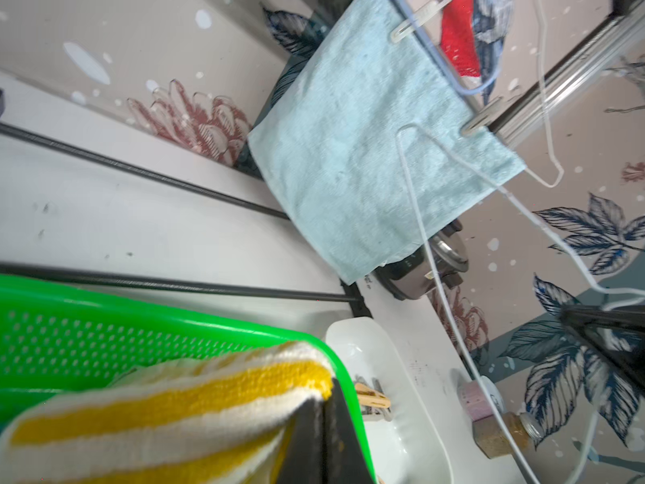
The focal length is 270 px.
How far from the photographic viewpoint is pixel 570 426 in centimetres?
60.8

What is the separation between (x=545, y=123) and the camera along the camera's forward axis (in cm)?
75.6

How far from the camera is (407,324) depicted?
0.68 metres

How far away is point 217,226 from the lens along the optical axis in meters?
0.47

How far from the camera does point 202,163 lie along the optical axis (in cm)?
54.0

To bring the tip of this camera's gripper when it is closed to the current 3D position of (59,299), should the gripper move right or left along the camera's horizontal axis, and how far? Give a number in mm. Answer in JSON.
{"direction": "left", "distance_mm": 189}

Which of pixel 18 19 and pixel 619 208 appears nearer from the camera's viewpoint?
pixel 18 19

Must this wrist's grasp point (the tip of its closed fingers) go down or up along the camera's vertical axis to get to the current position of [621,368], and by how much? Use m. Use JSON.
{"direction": "down", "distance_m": 0.040}

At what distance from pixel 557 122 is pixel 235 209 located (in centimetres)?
86.7

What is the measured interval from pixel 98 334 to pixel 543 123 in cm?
103.9

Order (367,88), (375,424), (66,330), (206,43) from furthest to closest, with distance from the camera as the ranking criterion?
(206,43) > (375,424) > (367,88) > (66,330)

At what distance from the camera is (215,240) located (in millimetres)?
448

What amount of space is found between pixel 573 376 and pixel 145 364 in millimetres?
826

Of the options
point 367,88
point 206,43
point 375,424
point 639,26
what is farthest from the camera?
point 639,26

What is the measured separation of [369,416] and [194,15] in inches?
25.75

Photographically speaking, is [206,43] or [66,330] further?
[206,43]

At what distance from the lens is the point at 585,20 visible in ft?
2.06

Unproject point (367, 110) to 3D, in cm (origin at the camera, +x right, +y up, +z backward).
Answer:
(6.3, 17.6, -38.6)

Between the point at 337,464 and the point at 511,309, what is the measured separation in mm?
837

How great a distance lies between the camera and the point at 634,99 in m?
0.62

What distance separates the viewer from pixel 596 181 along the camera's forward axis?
64.1cm

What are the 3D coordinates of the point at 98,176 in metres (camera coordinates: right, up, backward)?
(-0.317, 0.087, -0.379)

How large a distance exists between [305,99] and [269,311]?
302 millimetres

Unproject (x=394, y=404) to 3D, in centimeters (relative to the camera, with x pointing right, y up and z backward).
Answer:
(12.0, -25.3, -46.0)

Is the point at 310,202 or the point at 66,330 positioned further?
the point at 310,202

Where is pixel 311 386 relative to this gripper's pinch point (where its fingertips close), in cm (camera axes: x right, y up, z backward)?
(-0.3, 0.7, 1.2)

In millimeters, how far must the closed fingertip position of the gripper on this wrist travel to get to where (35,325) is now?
231
